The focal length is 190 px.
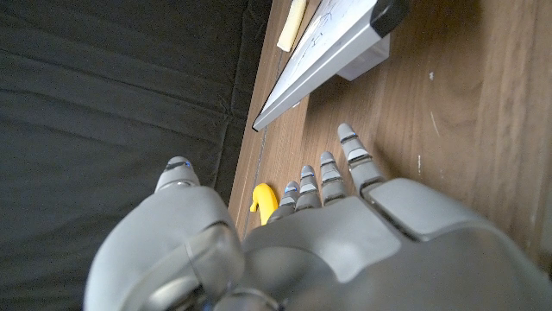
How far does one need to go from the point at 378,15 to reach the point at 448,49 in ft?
0.360

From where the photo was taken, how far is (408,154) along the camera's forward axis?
0.552 ft

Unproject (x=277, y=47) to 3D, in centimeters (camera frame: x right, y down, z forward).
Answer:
(1.7, -32.6, 60.5)

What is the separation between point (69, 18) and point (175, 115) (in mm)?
380

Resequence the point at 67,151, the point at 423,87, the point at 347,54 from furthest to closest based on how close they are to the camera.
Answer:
the point at 67,151 → the point at 423,87 → the point at 347,54

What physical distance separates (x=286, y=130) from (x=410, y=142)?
0.261 metres

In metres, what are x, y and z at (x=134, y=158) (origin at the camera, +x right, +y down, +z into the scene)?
(-0.455, -0.006, 0.638)

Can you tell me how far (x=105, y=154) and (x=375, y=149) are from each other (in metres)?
0.756

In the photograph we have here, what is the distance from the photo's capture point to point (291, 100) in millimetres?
185

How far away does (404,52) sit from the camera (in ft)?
0.636

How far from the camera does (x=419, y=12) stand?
0.187 metres

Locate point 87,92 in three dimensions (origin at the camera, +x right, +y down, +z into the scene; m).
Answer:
(-0.572, -0.196, 0.596)

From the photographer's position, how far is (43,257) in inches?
21.59

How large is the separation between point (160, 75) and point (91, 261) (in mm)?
586

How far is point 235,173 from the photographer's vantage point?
757mm

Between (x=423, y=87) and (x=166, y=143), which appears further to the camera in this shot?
(x=166, y=143)

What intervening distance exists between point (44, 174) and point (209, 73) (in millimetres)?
566

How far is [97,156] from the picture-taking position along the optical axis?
1.975 feet

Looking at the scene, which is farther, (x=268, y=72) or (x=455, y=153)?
(x=268, y=72)

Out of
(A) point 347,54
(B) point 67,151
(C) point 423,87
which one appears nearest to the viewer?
(A) point 347,54

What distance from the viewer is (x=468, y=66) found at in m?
0.142

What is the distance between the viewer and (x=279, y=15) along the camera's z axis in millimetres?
656

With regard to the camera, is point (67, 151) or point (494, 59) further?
point (67, 151)
